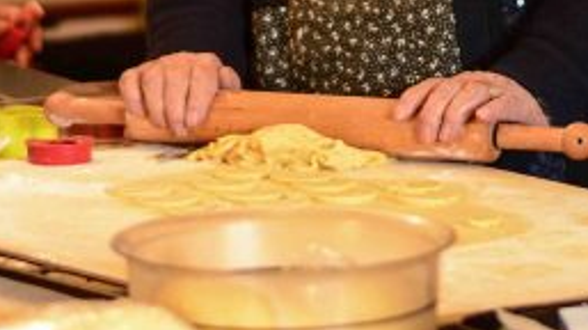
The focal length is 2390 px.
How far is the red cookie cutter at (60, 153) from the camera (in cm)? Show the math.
Edge pixels: (26, 151), (93, 151)
Real size parallel to the image plane ≈ 7.2 cm
Size in the image = 93 − 26 = 67 px
Distance = focal length × real size / size in the image = 2390 × 7.2 / 67 = 256.8 cm
